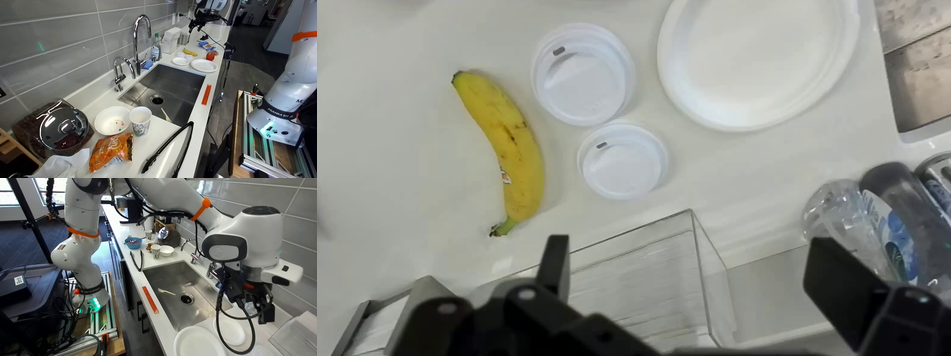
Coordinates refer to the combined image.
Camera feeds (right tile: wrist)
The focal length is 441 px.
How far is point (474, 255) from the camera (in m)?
0.53
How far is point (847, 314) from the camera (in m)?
0.14
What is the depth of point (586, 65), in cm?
35.7
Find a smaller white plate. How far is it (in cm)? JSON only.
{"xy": [755, 54], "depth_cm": 35.5}
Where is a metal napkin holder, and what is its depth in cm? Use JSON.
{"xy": [391, 318], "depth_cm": 54.3}
